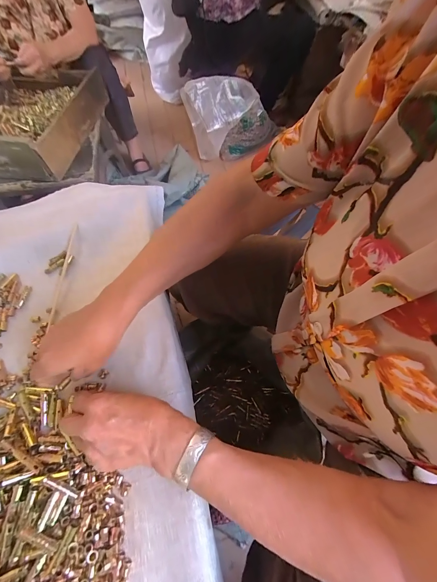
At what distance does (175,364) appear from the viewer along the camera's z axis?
348mm

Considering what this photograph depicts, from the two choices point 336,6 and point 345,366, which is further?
point 336,6

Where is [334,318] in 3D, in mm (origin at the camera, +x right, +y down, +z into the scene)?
(102, 24, 221)

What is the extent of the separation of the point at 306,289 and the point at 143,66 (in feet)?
7.431

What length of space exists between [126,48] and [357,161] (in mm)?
2388

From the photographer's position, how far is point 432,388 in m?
0.166

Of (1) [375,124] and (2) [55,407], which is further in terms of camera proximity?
(2) [55,407]

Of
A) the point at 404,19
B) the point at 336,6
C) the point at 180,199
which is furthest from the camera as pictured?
the point at 336,6

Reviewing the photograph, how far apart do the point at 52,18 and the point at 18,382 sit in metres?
1.271

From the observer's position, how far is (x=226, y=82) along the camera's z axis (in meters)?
1.126

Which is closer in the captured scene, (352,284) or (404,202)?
(404,202)

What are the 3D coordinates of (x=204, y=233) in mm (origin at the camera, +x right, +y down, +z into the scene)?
(-16, -66, 291)

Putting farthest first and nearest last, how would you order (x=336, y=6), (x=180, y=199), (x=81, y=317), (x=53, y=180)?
(x=336, y=6) > (x=180, y=199) > (x=53, y=180) > (x=81, y=317)

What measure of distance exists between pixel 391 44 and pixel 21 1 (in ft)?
4.389

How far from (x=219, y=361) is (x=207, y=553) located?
39.9 centimetres

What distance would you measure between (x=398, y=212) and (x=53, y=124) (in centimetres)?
92.3

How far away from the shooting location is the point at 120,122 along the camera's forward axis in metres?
1.096

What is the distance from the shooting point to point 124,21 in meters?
1.834

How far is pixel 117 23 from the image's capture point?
70.09 inches

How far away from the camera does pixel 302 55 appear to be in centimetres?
134.5

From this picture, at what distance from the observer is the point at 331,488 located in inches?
8.22

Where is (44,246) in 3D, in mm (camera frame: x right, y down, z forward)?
(-304, -78, 441)

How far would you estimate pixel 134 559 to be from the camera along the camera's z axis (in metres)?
0.260
